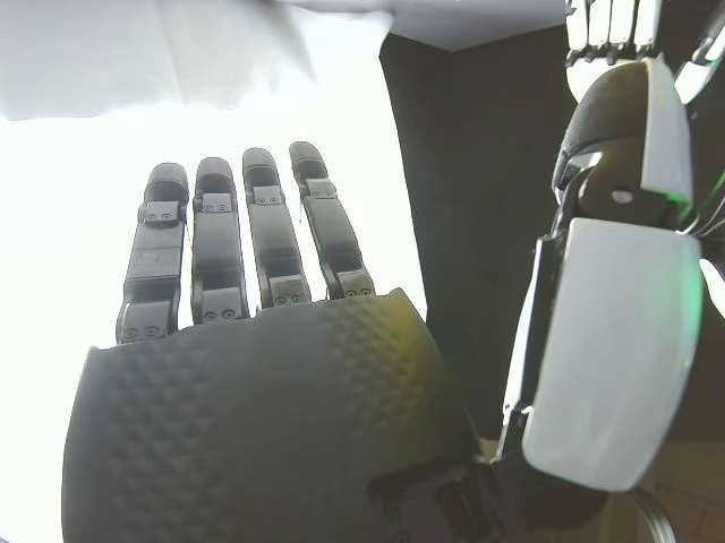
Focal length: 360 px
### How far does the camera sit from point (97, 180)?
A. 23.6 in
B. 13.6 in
B. 13.6 in

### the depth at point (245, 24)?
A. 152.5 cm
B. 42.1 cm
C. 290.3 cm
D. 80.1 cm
B. 42.1 cm

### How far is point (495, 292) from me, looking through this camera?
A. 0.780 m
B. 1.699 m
A. 0.780 m

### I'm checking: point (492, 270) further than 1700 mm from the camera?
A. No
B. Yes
A. No

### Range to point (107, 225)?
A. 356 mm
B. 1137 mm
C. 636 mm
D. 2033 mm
A. 356 mm

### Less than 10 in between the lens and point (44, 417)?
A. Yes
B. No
B. No

